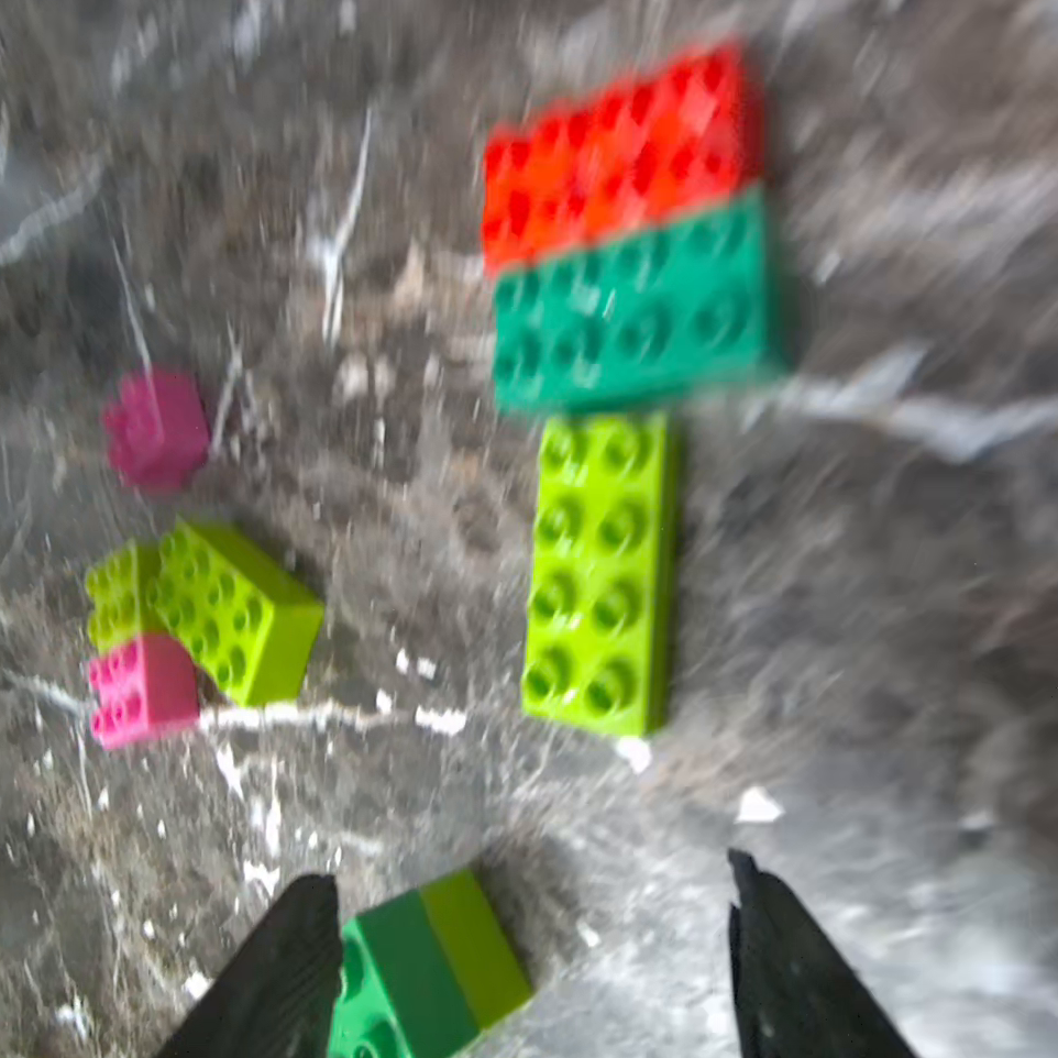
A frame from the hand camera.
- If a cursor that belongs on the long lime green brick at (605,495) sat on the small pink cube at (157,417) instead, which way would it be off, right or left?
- left
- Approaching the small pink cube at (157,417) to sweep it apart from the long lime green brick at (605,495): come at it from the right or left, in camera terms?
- right
